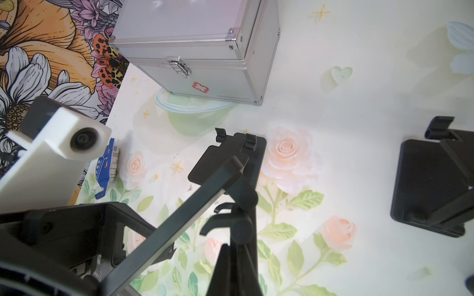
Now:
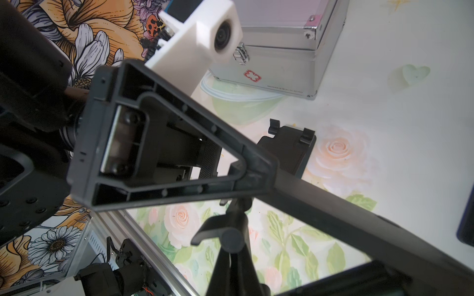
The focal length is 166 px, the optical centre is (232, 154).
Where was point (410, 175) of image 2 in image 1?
[348, 166]
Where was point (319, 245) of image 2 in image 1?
[279, 245]
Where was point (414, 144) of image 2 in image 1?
[348, 136]
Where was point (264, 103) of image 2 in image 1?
[217, 112]
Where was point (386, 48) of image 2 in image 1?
[317, 53]
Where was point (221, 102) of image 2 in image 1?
[177, 115]
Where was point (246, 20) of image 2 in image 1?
[176, 35]
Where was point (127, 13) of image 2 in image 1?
[69, 34]
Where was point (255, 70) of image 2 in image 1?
[200, 81]
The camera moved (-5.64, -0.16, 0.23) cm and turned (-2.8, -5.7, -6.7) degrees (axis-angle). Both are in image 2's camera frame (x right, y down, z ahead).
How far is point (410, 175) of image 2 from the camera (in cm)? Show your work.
Match in image 1: (348, 166)
Lens distortion: small
With the camera's turn undone = (348, 166) rotated by (2.8, 5.7, 6.7) degrees = (372, 174)
Disparity in x = 372 - 410 = -38 px
Pixels from centre = 372 - 232 = 140 px
Depth = (focal length × move right - pixels from centre × move ahead) / disparity = (166 × (-5.64) - 140 × 0.23) / (-38) = (-936.24 - 32.2) / (-38) = -968.44 / (-38) = 25.5 cm
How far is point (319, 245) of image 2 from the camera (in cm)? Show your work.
Match in image 1: (279, 245)
Lens distortion: small, but non-square pixels can throw off triangulation
Estimated depth ≈ 28.4 cm
